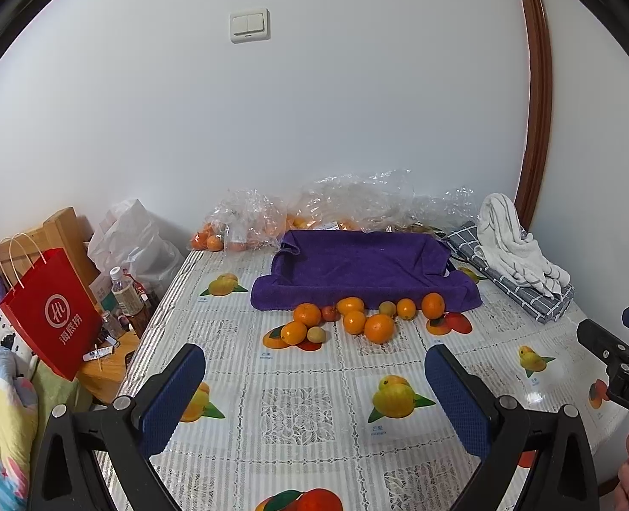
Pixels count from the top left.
Input: What's the depth to the desk at <303, 406>, in centimeters?
Output: 26.1
Input: Guess how far the fruits at <354, 317> is from the lens. Use centimeters.
Output: 35.6
Input: what is distance of the purple towel at <363, 270> to the camera
Use centimeters.
Output: 49.9
Input: which is nearer, the point at <335, 365> or the point at <315, 154>
Output: point at <335, 365>
Input: The point at <161, 185> — depth, in centimeters?
Output: 61.6
Input: What's the range from the camera to the point at <472, 176>, in centimeters?
Output: 63.0
